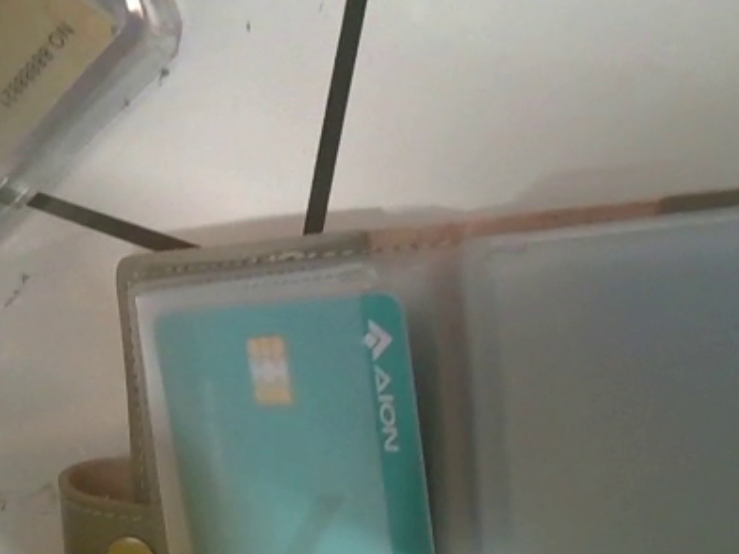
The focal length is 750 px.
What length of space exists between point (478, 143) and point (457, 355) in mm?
30

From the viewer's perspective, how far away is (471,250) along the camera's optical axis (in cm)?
10.9

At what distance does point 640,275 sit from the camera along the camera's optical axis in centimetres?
9.7

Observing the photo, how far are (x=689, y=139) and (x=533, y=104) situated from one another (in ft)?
0.068

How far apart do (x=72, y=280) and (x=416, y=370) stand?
8.9 cm

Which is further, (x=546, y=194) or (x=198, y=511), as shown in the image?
(x=198, y=511)

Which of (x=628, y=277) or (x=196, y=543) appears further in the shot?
(x=196, y=543)

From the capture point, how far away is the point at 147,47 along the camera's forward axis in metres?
0.141

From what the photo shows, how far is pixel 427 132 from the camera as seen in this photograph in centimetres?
11.3

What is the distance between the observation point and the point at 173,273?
13.1 cm

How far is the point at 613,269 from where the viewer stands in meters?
0.098

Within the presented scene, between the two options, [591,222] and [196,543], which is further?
[196,543]

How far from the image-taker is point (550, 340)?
3.94 inches

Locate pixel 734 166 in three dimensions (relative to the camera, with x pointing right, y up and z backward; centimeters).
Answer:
(4.3, 1.3, -9.1)

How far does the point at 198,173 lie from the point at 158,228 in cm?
1.5

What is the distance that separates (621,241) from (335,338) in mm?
41

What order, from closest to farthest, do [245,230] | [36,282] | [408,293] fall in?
[408,293], [245,230], [36,282]

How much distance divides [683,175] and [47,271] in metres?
0.132

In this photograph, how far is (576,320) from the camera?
0.326 ft

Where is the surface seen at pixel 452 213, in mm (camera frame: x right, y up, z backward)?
(12, 9, -111)

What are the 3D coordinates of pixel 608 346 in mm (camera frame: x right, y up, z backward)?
(31, -9, -96)

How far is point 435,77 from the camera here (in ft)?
0.367

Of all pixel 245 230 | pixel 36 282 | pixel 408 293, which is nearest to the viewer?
pixel 408 293
